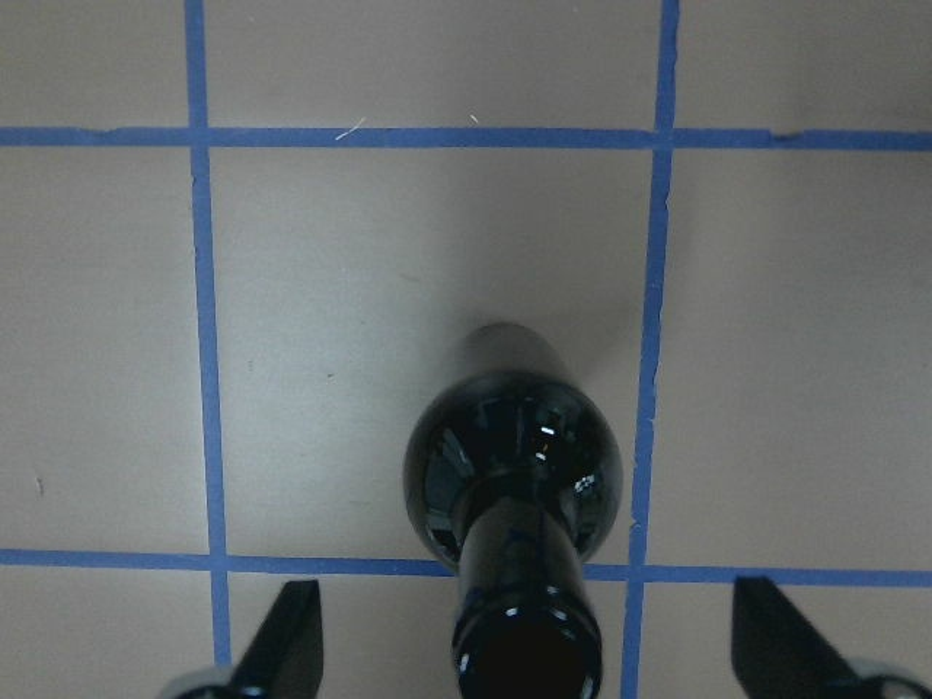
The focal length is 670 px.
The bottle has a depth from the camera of 20 centimetres.
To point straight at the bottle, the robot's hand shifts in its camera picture up.
